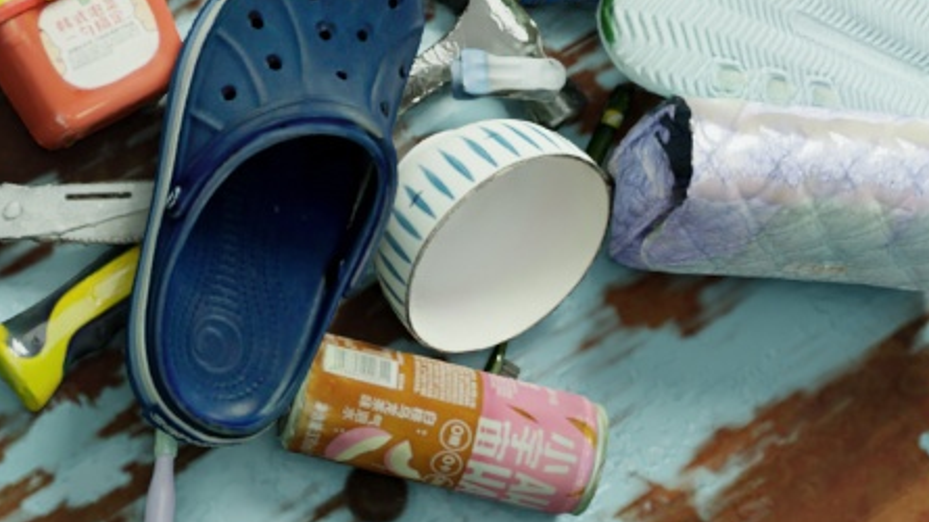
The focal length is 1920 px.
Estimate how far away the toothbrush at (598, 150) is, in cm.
96.2
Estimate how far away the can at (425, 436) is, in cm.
89.6
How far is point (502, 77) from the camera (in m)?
0.93
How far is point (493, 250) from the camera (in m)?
0.87
